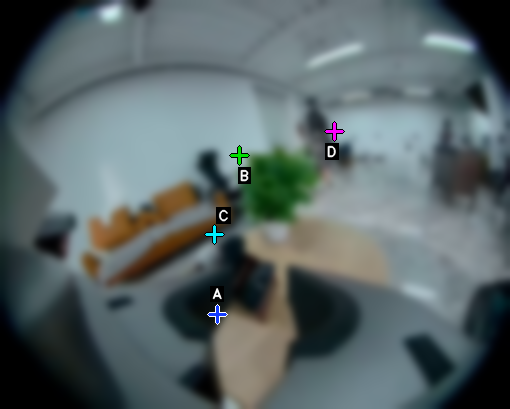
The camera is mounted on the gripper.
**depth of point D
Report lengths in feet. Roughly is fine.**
13

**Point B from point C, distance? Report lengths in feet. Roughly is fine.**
5

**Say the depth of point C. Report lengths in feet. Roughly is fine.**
5

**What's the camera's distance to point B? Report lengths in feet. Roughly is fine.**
7

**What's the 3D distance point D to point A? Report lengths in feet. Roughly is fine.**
19

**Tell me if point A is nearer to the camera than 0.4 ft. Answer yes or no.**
yes

